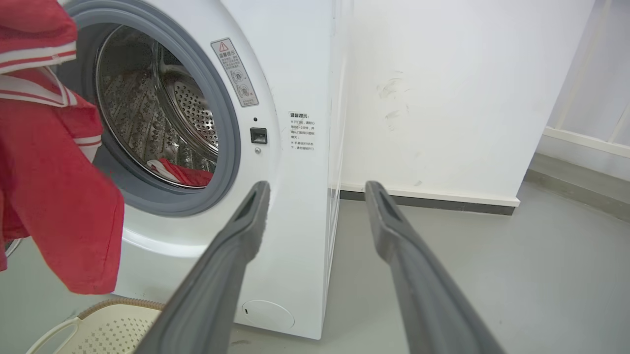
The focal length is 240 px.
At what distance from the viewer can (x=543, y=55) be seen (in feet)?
2.226

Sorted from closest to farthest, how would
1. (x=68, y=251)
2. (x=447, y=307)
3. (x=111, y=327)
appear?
(x=447, y=307)
(x=68, y=251)
(x=111, y=327)

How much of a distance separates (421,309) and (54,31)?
330mm

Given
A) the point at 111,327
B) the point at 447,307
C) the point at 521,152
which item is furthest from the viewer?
the point at 521,152

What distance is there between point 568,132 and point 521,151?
64.7cm

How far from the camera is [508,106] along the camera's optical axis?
0.759 metres

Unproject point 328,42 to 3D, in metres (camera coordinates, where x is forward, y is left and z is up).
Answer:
(0.249, -0.015, 0.137)

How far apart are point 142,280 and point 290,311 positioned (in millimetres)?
341

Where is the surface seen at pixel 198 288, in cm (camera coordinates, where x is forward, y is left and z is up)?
(6.4, 3.0, -3.0)

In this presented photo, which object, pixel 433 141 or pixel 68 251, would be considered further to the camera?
pixel 433 141

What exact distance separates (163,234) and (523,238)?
42.91 inches

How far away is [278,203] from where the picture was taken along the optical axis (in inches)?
14.07

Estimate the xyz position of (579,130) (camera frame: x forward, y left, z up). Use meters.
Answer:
(1.103, -1.285, 0.216)

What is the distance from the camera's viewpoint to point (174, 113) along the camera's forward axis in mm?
783

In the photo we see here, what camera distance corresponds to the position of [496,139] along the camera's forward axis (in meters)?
0.809

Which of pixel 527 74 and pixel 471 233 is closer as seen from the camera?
pixel 527 74

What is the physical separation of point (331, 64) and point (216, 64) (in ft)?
0.477

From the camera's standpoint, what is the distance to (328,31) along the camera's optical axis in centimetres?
24.4

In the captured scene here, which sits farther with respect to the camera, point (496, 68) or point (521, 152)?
point (521, 152)

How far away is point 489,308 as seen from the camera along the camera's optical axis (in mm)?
607

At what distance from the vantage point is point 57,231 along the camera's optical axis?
26.3 centimetres

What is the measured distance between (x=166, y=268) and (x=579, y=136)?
1.733m

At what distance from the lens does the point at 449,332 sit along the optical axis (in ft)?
0.181
